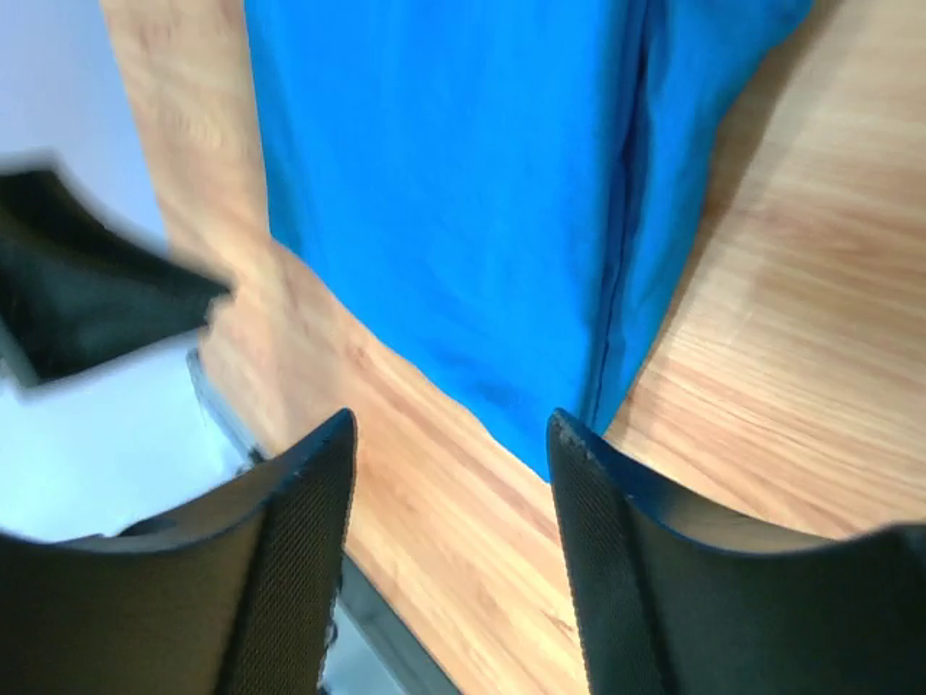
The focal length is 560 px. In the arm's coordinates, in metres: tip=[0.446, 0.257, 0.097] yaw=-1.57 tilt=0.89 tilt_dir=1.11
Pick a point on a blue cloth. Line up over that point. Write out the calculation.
Blue cloth: pixel (486, 165)
Where the gripper would land: (576, 354)
Gap right in the image ≈ -0.042 m
Gap up in the image ≈ 0.053 m
Image right, in the arm's axes = (cos(yaw), sin(yaw)) = (cos(-1.57), sin(-1.57)) = (0.001, -1.000)
Image up, in the arm's axes = (-sin(yaw), cos(yaw)) = (1.000, 0.001)
Move = gap right * image right + gap up * image up = -0.042 * (0.001, -1.000) + 0.053 * (1.000, 0.001) = (0.053, 0.042) m
Target = tip + move = (0.446, 0.257) + (0.053, 0.042) = (0.499, 0.299) m
Distance to move = sqrt(0.053^2 + 0.042^2) = 0.068 m
Lined up to begin with (within 0.02 m)? 0.068 >= 0.02, so no
